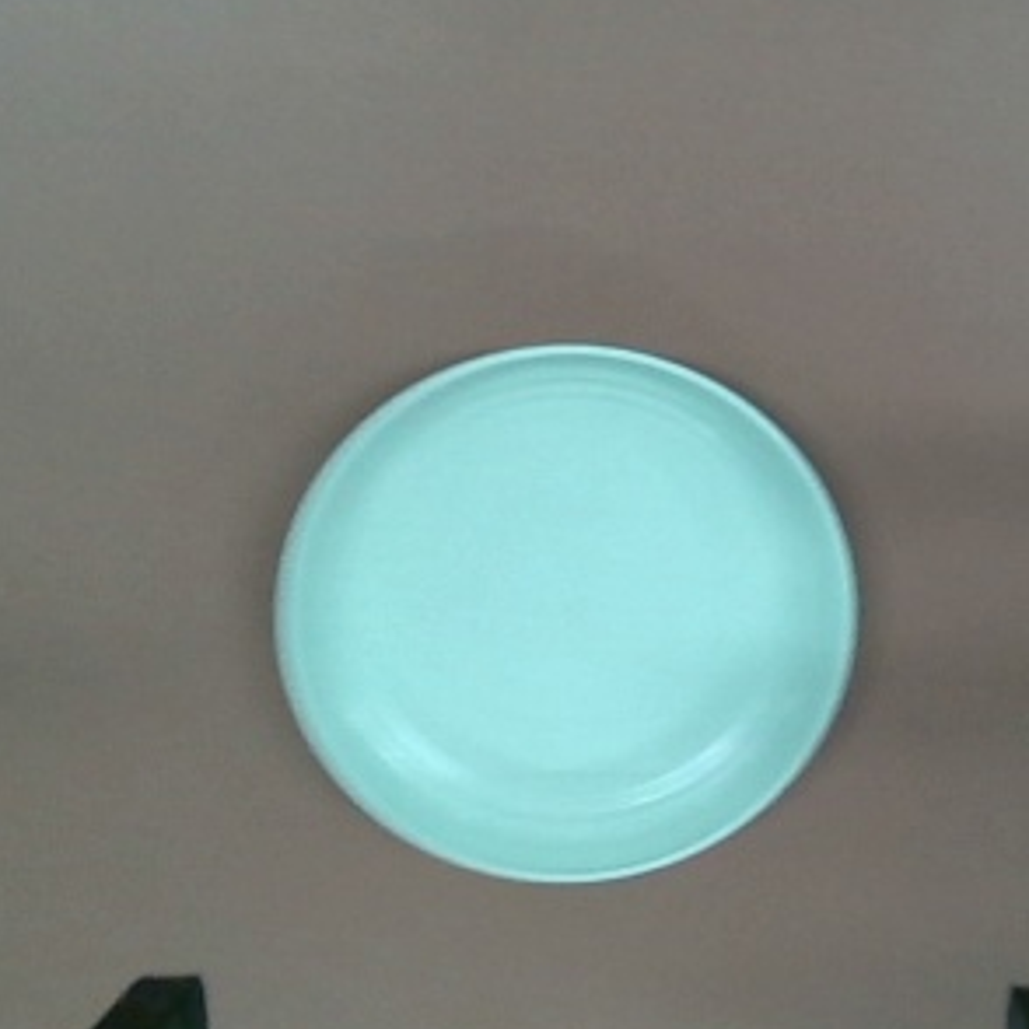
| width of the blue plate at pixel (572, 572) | 0.200 m |
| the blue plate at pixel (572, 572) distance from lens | 0.487 m |
